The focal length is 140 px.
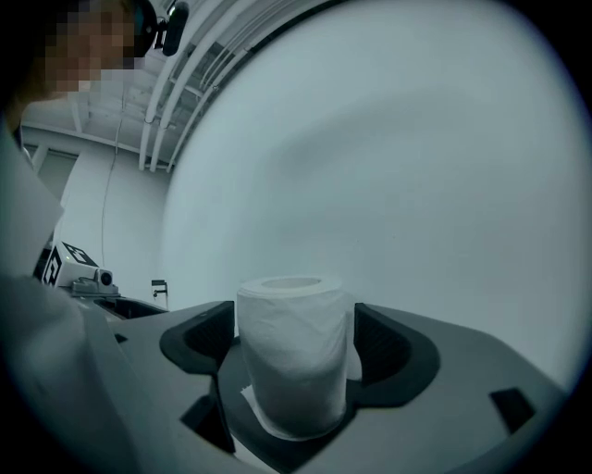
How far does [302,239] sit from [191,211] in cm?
47.7

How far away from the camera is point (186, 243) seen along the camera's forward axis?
41.8 centimetres

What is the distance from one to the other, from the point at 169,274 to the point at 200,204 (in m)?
0.64

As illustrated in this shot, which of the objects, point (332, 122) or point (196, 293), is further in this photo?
point (196, 293)

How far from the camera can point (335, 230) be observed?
123 mm

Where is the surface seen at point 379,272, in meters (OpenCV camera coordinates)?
(0.065, 0.030, 0.096)

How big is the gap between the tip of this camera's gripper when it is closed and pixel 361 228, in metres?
0.09

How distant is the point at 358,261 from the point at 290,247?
0.07 m

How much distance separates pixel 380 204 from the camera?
0.10 m

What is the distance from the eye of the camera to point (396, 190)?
0.10 metres

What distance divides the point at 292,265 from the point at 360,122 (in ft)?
0.56

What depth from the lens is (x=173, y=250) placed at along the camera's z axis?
0.60 metres

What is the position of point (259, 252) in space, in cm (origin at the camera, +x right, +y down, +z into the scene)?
(-4.7, 2.4, 17.8)

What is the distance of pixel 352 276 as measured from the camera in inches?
4.27

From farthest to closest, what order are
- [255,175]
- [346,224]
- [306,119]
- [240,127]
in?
1. [240,127]
2. [255,175]
3. [306,119]
4. [346,224]

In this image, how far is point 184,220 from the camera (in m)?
0.48

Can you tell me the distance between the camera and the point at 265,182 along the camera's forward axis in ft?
0.62

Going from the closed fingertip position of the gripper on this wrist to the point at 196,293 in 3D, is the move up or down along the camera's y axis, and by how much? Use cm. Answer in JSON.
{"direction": "down", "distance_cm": 10.5}

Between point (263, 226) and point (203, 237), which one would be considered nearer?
point (263, 226)

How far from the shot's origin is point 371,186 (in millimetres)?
108

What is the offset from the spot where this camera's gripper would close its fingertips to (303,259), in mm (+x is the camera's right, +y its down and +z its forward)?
(15, -28, 32)

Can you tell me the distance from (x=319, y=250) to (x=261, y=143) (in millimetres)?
210

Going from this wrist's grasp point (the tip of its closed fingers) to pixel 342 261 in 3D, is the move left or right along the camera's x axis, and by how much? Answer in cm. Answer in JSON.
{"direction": "right", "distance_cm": 4.8}

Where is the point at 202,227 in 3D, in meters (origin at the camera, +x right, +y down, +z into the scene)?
(-0.243, -0.018, 0.326)

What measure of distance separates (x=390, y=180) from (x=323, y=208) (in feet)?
0.21

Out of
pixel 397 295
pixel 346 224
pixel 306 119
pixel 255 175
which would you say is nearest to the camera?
pixel 397 295

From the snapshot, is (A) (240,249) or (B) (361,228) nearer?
(B) (361,228)
